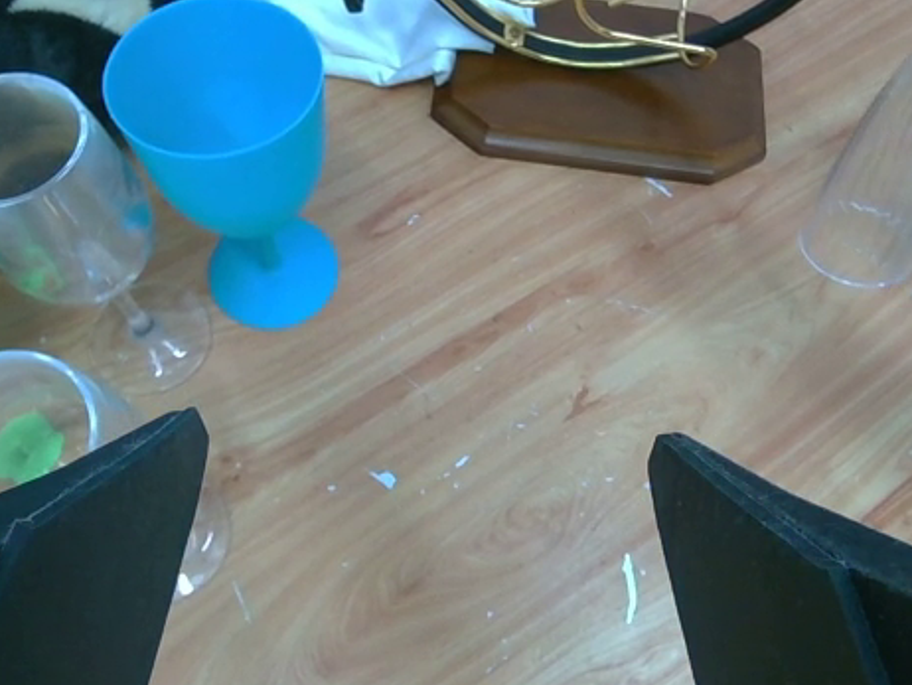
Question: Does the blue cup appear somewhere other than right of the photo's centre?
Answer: yes

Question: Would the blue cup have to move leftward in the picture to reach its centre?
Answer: no

